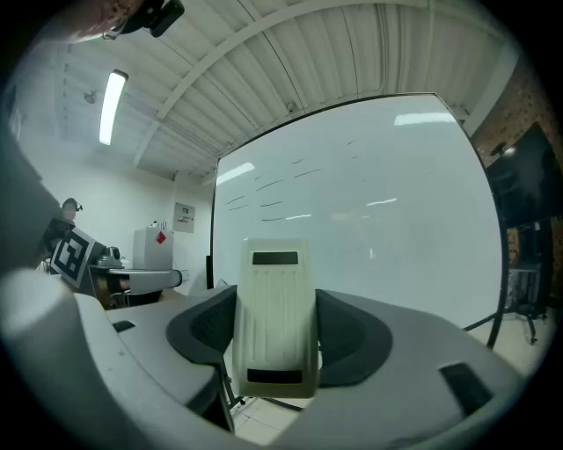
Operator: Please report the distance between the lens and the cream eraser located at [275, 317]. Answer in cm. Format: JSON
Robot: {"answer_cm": 7.5}
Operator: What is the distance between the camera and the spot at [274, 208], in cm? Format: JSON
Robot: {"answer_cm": 42.8}
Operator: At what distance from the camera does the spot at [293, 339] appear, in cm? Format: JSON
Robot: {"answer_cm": 6.8}
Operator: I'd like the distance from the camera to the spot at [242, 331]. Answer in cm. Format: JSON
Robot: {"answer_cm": 7.1}
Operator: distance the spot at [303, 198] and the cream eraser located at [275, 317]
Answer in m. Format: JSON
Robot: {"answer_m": 0.350}
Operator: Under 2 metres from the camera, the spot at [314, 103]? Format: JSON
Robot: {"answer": true}
